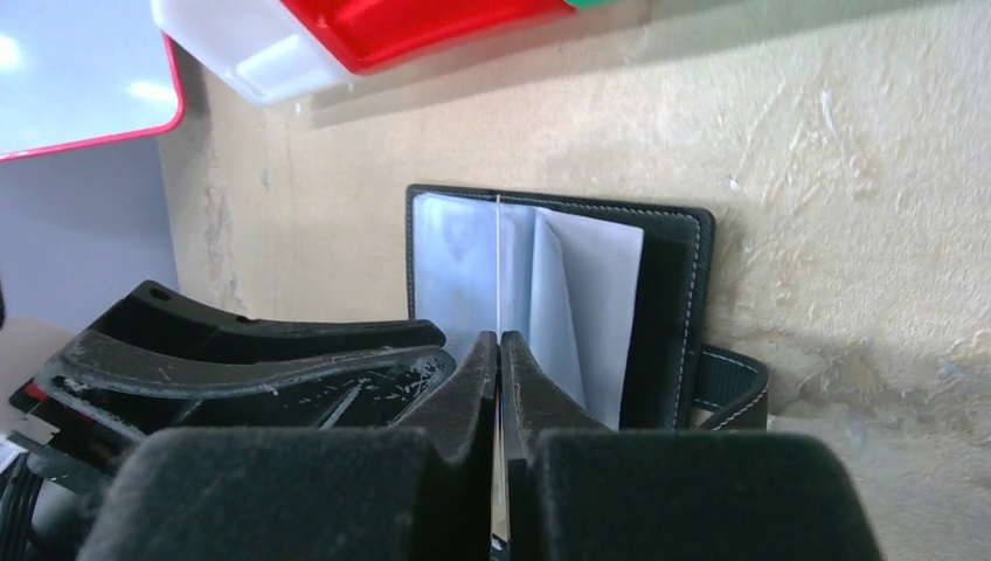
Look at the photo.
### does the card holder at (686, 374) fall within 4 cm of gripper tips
No

